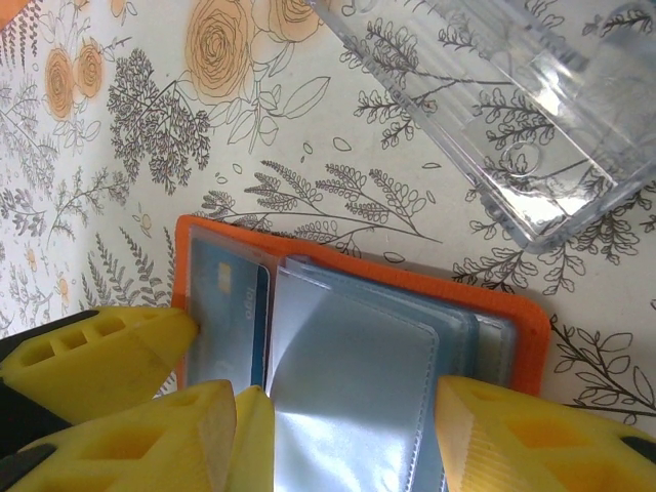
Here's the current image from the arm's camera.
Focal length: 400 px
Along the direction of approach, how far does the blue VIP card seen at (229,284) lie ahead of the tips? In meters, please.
0.063 meters
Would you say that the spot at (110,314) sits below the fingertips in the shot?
no
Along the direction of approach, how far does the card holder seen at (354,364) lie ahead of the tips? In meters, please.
0.020 meters
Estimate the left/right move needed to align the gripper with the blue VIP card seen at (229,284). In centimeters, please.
4.0 centimeters to the left
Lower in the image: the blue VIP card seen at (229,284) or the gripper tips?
the gripper tips
